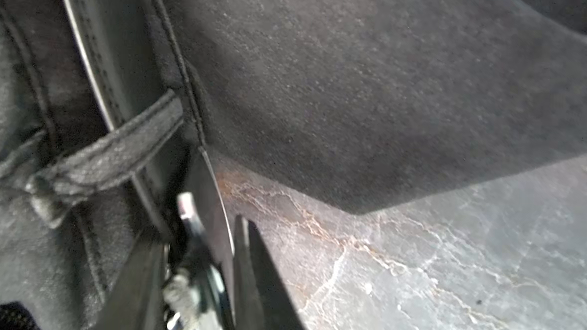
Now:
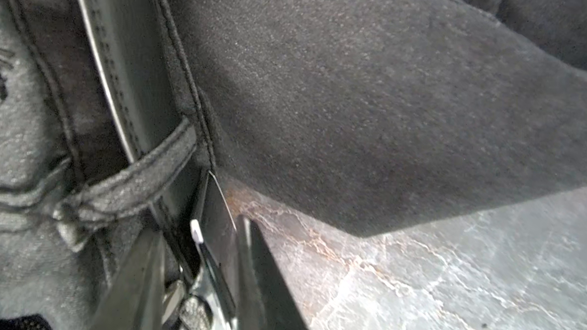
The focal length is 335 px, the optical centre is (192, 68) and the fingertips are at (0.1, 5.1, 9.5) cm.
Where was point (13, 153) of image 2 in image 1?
out of view
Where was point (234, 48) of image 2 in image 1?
[222, 19]
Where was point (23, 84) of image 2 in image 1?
out of view
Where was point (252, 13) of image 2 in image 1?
out of view
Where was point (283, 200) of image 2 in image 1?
[276, 177]
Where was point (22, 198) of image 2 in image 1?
out of view
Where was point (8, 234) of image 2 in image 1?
out of view
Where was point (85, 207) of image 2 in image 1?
[61, 179]
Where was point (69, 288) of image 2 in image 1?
[48, 270]
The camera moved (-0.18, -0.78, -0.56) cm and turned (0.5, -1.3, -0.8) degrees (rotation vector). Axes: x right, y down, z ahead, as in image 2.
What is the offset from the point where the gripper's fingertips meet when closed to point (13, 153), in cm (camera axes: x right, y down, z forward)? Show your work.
Same point in image 1: out of view, so can't triangulate
Depth ≈ 8.8 cm
Right of the camera = (x - centre x) * depth / focal length = (13 - 192) * 8.8 / 335 = -4.7 cm
Down from the camera = (y - centre y) * depth / focal length = (153 - 68) * 8.8 / 335 = 2.2 cm
From the fingertips = (right, down, depth) - fingertips = (-4.7, 2.2, 8.8) - (0.1, 5.1, 9.5) = (-4.8, -2.9, -0.7) cm
Would closing now pinch that exact spot? no
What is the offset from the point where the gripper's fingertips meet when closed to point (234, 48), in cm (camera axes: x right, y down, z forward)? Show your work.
Same point in image 1: (222, 19)
Lens distortion: small, but non-square pixels can throw off triangulation
Depth ≈ 13.0 cm
Right of the camera = (x - centre x) * depth / focal length = (234 - 192) * 13.0 / 335 = 1.6 cm
Down from the camera = (y - centre y) * depth / focal length = (48 - 68) * 13.0 / 335 = -0.8 cm
From the fingertips = (right, down, depth) - fingertips = (1.6, -0.8, 13.0) - (0.1, 5.1, 9.5) = (1.5, -5.9, 3.5) cm
Would closing now pinch that exact spot? no
